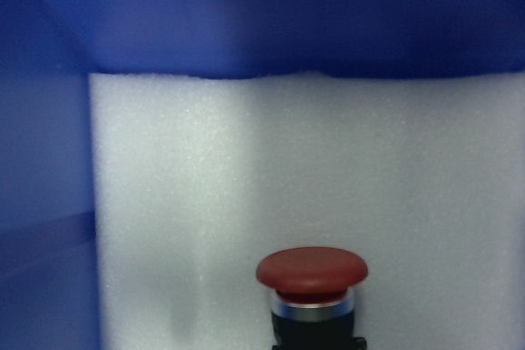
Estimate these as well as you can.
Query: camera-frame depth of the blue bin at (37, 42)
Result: Approximately 5.3 inches.
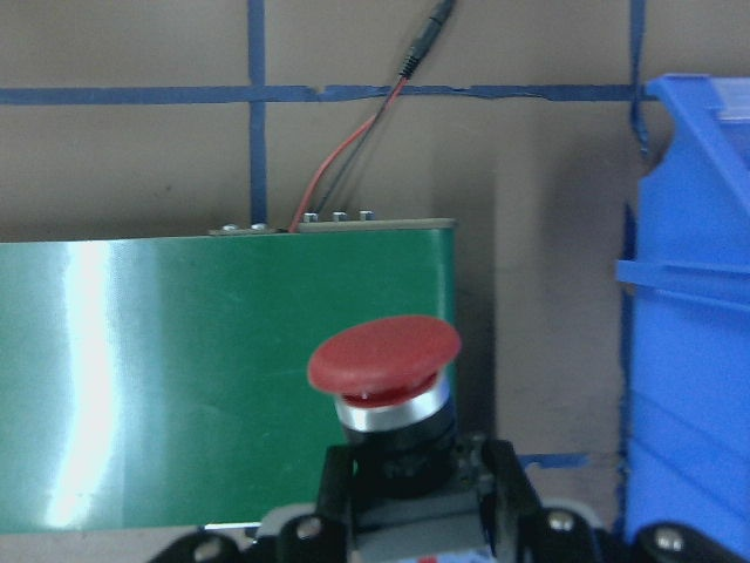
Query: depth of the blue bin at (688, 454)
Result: Approximately 11.3 inches.
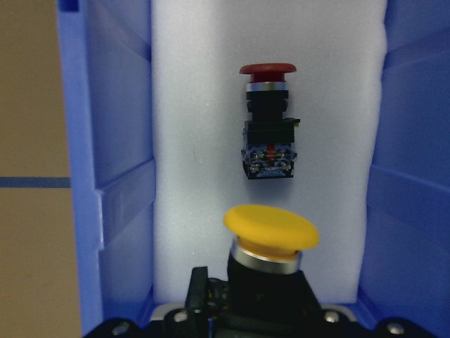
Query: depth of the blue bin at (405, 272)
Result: Approximately 8.5 inches.
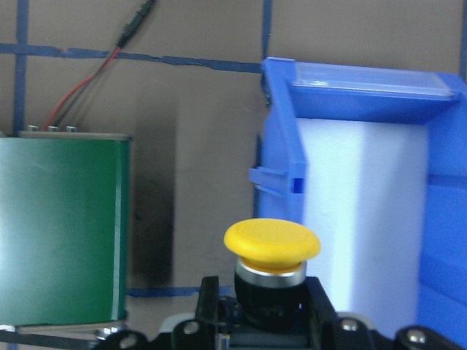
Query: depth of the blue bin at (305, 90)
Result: Approximately 11.9 inches.
